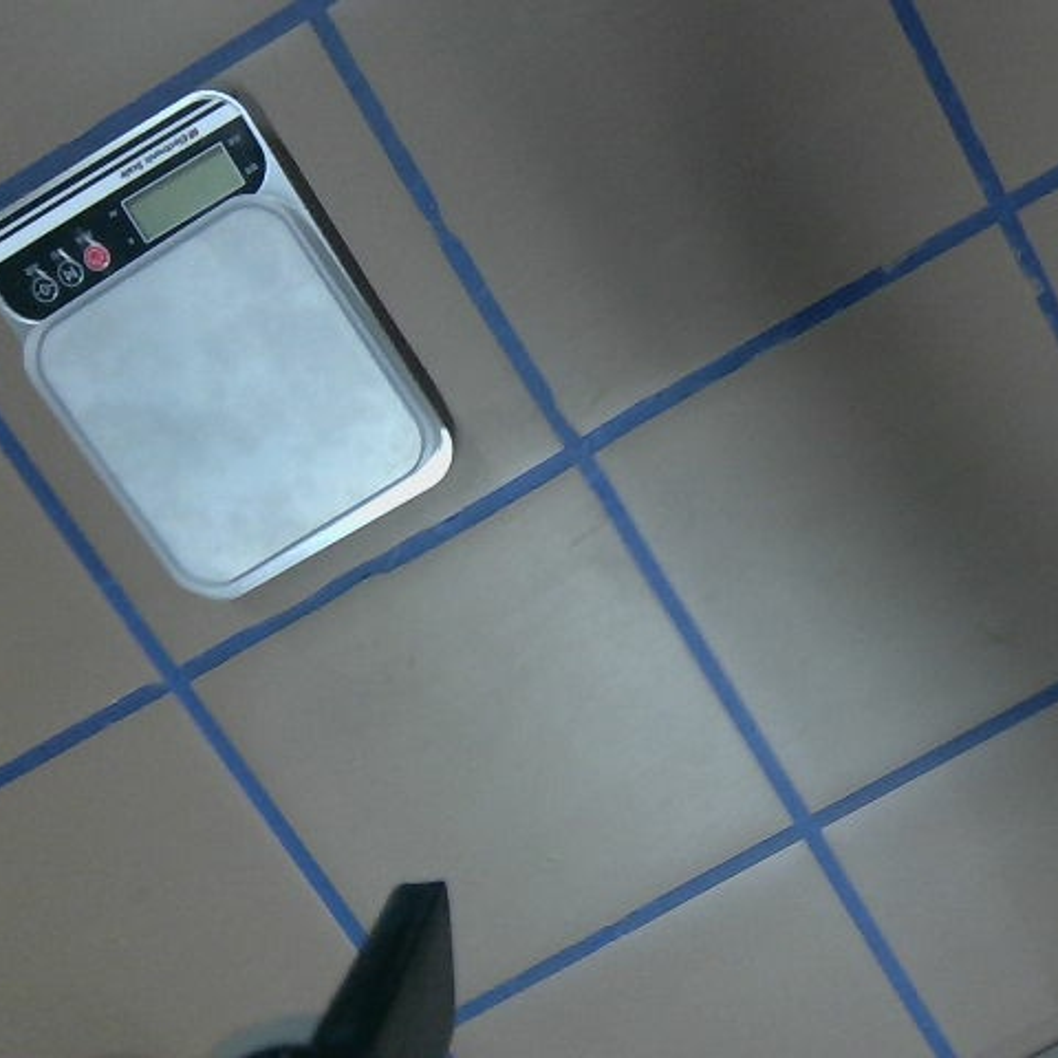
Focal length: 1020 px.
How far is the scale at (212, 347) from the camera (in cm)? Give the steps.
Real size ~ 20.4 cm
Opposite edges: (89, 156), (332, 542)
Apparent size = sqrt((332 - 89)**2 + (542 - 156)**2) = 456 px
Distance from the camera = focal length * real size / apparent size = 1020 * 20.4 / 456 = 45.6 cm
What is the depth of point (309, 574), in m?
0.52
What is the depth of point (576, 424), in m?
0.51
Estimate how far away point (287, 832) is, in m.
0.54
